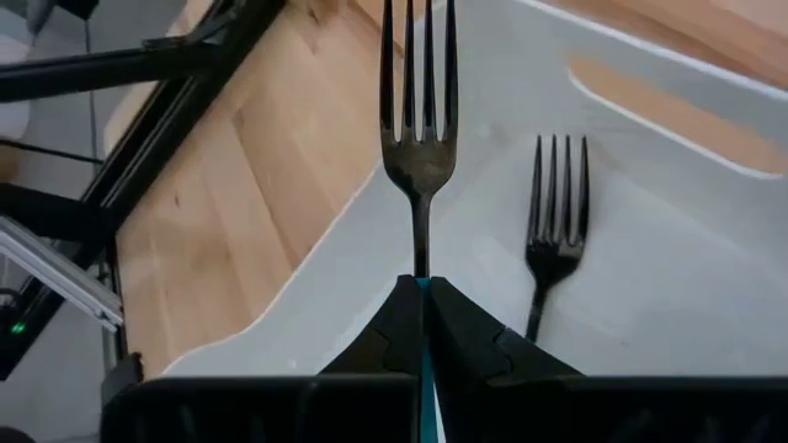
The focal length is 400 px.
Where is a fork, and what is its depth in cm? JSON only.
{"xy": [554, 246], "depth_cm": 16.1}
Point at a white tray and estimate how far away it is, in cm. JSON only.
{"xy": [669, 307], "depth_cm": 13.6}
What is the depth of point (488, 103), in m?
0.198
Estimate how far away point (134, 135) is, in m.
0.402
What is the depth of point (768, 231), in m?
0.127
